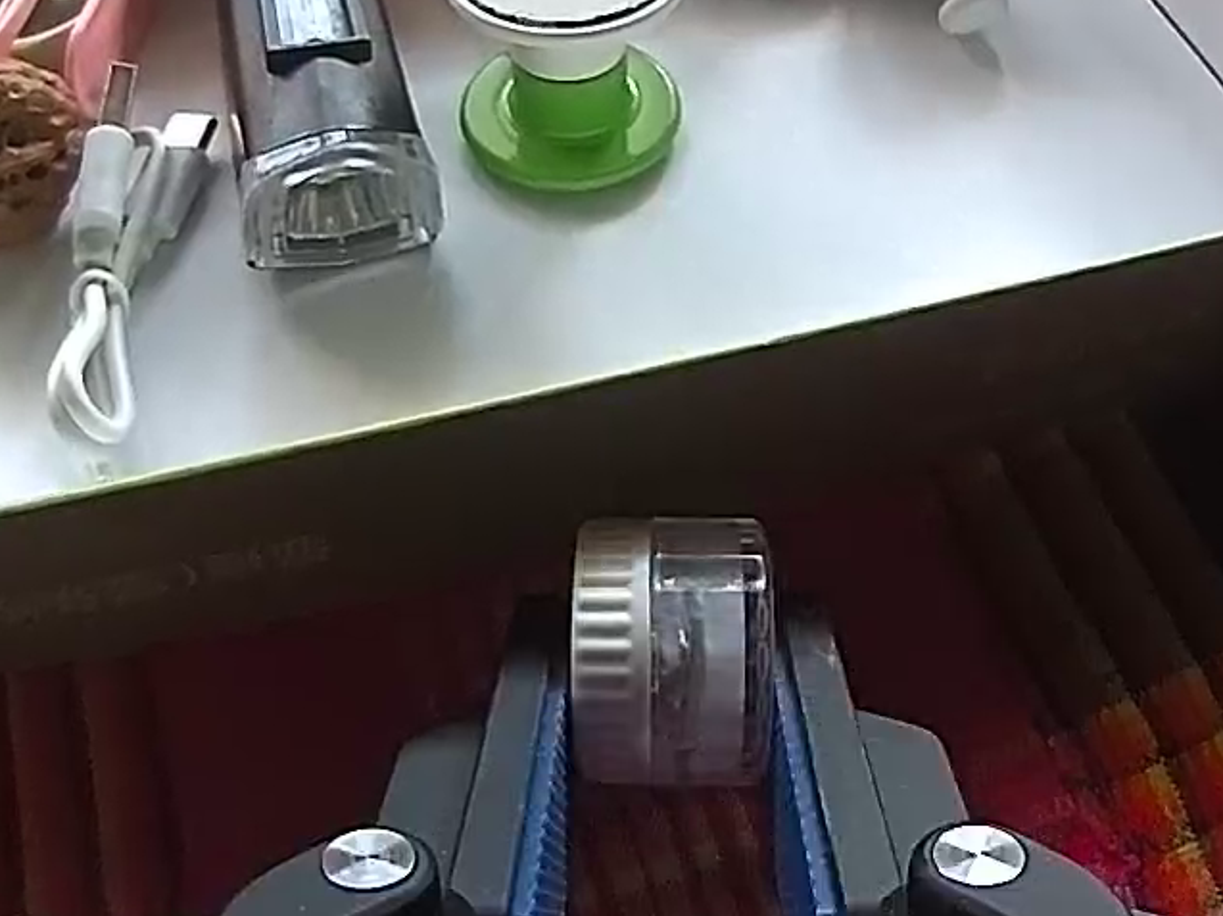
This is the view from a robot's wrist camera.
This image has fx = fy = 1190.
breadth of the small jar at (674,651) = 2cm
